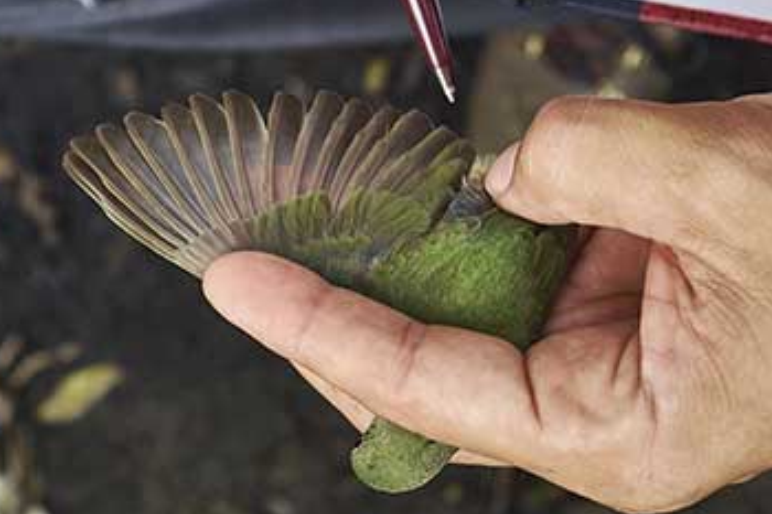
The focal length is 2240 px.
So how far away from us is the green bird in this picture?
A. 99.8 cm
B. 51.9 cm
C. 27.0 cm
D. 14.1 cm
B
